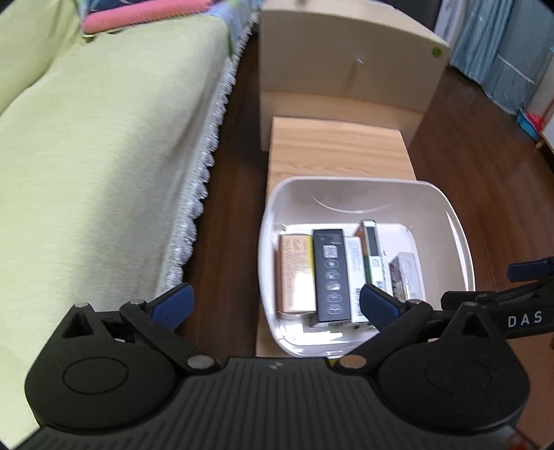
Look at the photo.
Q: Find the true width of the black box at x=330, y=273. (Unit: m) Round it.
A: 0.04 meters.
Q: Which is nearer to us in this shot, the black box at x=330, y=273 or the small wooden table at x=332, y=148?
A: The black box.
